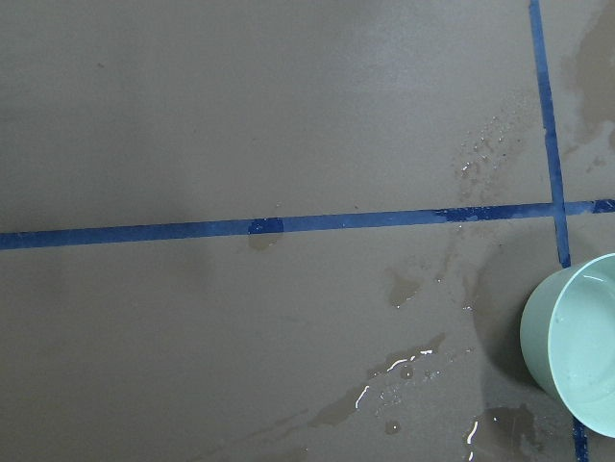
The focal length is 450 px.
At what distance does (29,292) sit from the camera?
26.9 centimetres

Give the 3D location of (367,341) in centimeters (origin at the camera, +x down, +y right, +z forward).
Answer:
(7.3, 4.0, 30.3)

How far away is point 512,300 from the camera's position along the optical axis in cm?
32.4

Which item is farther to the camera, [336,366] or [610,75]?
[610,75]

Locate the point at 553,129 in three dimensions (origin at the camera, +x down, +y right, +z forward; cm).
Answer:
(-7.9, 18.6, 33.9)

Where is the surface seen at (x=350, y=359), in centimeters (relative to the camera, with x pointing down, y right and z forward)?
(8.4, 2.8, 30.0)

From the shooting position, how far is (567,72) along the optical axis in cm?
34.5

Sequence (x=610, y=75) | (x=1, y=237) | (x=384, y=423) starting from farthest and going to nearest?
(x=610, y=75) → (x=384, y=423) → (x=1, y=237)

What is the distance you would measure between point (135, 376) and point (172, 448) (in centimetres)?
5.0

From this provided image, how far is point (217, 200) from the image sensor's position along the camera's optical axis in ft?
0.959

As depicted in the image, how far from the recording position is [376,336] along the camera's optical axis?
304mm

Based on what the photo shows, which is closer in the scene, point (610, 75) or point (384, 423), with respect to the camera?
point (384, 423)

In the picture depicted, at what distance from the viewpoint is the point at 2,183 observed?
0.889ft

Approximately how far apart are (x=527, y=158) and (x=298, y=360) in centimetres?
22.3

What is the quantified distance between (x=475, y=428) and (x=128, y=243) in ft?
0.873

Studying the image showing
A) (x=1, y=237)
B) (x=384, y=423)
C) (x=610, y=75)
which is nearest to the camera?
(x=1, y=237)

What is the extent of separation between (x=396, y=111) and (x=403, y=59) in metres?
0.039

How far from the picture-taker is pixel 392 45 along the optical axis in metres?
0.321

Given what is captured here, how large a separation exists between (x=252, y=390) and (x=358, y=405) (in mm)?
72

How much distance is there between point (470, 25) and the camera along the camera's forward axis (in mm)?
333

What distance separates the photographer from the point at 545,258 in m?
0.331

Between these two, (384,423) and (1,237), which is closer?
(1,237)

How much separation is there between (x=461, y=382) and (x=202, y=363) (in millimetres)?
178
